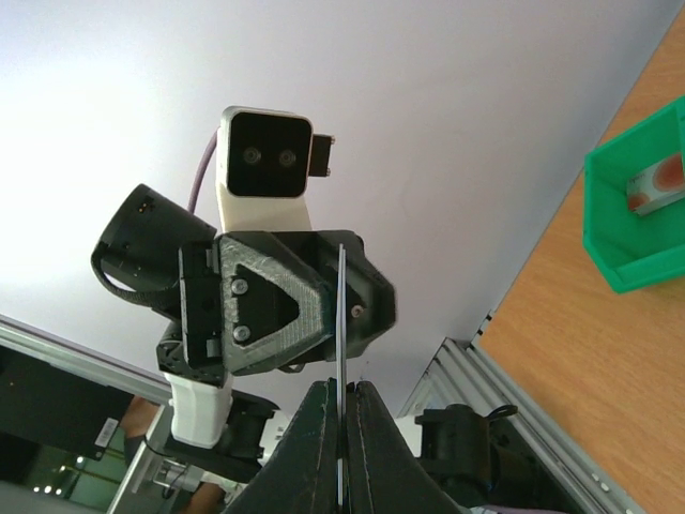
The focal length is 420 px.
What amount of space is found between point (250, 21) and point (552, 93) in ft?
1.600

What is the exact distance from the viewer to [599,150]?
0.513 meters

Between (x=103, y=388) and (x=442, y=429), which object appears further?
(x=103, y=388)

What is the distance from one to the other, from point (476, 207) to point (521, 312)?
0.192m

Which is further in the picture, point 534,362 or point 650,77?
point 650,77

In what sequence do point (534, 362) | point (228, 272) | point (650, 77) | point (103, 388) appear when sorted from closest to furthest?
point (228, 272)
point (534, 362)
point (650, 77)
point (103, 388)

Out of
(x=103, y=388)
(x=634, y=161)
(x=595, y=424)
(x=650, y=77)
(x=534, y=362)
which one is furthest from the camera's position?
(x=103, y=388)

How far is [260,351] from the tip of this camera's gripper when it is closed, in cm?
7.9

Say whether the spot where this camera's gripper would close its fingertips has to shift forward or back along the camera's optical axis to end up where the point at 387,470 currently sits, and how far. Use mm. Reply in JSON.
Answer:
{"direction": "back", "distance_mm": 37}

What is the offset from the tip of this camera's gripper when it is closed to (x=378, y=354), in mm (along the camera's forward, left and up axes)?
(679, -71, -152)

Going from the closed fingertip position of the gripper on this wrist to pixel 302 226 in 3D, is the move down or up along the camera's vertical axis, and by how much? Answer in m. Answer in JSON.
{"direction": "up", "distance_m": 0.049}

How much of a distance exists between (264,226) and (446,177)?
53.7cm

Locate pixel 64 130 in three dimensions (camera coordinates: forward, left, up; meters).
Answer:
(0.579, 0.382, 0.172)

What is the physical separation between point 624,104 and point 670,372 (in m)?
0.423

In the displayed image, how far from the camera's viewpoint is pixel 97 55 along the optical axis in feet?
1.824

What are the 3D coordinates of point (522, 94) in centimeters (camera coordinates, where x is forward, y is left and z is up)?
(67.9, -29.8, 25.9)

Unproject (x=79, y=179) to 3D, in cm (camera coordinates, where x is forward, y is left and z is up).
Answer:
(60.4, 37.6, 10.8)

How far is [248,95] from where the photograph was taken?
0.609 metres

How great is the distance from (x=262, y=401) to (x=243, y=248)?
44.2 centimetres

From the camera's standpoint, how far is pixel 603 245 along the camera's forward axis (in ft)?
1.541

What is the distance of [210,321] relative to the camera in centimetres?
20.6

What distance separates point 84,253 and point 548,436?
693 mm

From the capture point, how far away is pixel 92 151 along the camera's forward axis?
0.595 metres

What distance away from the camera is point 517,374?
23.06 inches

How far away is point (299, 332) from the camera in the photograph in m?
0.146

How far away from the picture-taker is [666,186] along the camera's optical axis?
47.6cm

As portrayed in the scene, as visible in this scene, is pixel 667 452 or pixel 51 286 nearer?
pixel 667 452
